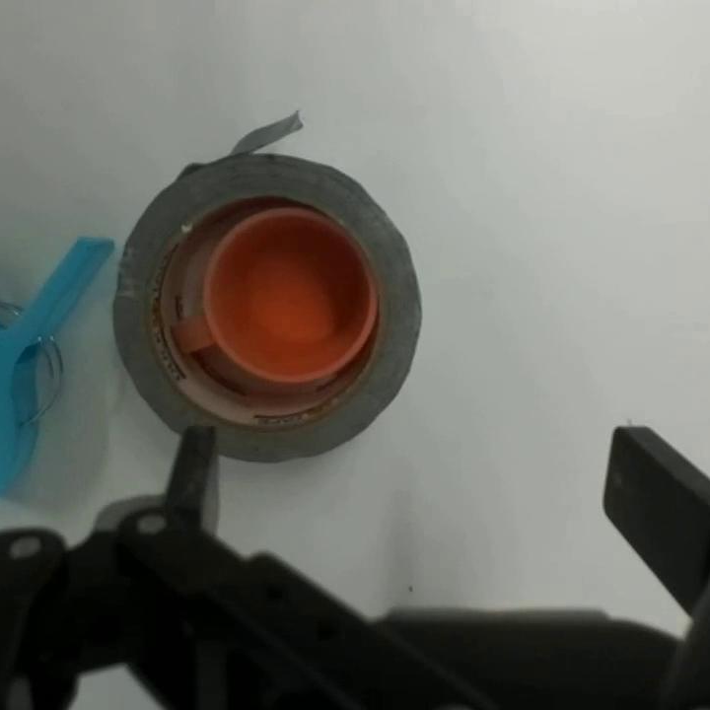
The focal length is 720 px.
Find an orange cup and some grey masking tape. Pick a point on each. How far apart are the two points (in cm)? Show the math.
Orange cup: pixel (286, 317), depth ~ 27.3 cm
Grey masking tape: pixel (247, 178), depth ~ 22.4 cm
Gap across the image ~ 4.2 cm
Depth gap = 27.3 - 22.4 = 4.9 cm
Distance = sqrt(gap across the image**2 + depth gap**2) = sqrt(4.2**2 + 4.9**2) = 6.5 cm
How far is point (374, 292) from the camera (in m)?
0.23
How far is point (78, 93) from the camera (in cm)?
27.7
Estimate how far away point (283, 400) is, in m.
0.25
